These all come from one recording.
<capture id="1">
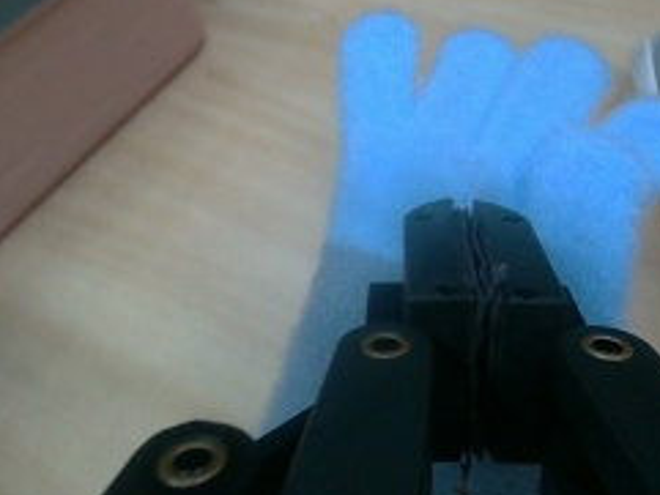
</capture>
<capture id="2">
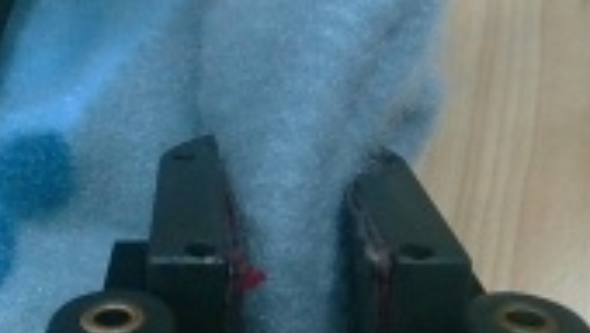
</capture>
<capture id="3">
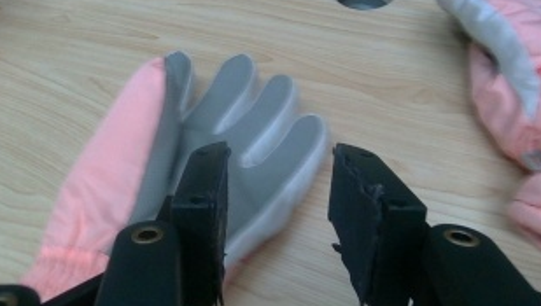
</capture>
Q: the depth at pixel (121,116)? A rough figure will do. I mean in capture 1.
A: 0.30 metres
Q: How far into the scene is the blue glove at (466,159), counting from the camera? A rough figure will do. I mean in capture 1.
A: 0.11 metres
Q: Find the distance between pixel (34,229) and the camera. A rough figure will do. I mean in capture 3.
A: 0.20 metres
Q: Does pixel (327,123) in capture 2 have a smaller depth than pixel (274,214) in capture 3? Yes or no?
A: yes
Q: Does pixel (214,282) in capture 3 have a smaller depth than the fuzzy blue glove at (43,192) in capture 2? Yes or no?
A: yes
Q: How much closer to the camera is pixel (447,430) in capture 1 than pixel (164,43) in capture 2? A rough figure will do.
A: 0.03 metres
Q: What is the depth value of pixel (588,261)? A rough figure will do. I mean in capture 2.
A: 0.20 metres
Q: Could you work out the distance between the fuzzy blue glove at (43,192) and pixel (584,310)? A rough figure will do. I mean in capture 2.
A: 0.14 metres
